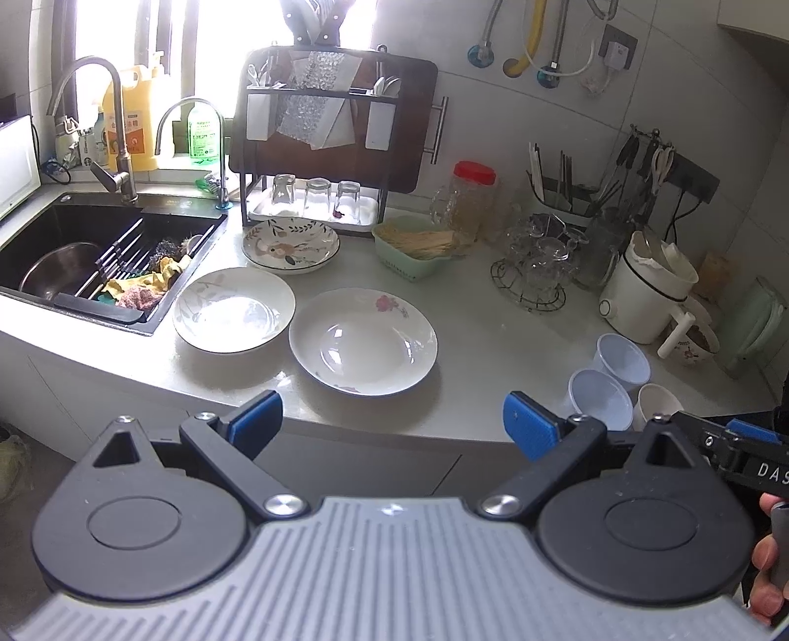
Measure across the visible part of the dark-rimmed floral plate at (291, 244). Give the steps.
Physical size ≈ 18.6 cm
Edge pixels: (242, 246), (340, 246)
Size in pixels = 340 - 242 = 98 px
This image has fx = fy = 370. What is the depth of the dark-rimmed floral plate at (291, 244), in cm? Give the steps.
Depth = focal length · physical size / size in pixels = 370 · 18.6 / 98 = 70.2 cm
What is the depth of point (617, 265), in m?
0.678
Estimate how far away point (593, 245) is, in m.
0.733
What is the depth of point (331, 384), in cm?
46.7
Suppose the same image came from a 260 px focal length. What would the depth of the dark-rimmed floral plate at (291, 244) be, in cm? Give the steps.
Depth = focal length · physical size / size in pixels = 260 · 18.6 / 98 = 49.3 cm
